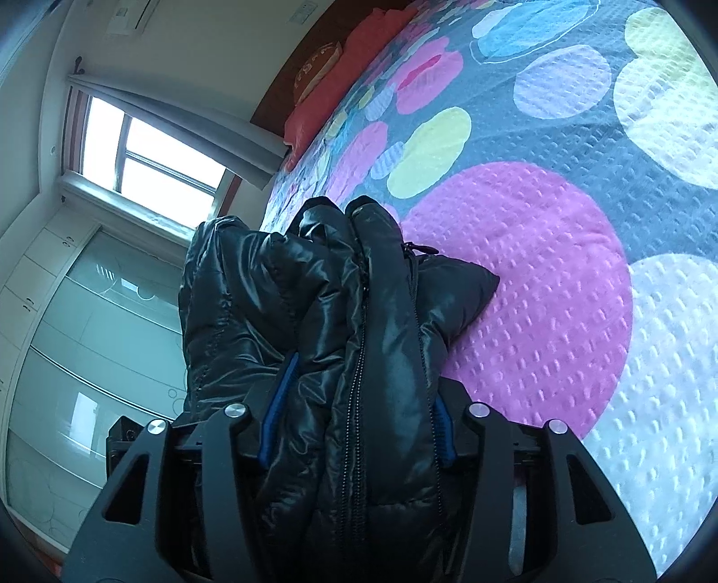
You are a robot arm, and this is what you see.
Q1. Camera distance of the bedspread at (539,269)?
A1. Around 93 mm.

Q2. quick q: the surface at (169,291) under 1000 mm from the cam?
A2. no

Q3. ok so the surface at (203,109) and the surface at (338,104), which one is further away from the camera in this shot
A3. It would be the surface at (203,109).

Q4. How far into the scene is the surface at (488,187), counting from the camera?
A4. Maybe 129 mm.

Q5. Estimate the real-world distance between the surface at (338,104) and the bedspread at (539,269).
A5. Around 1120 mm.

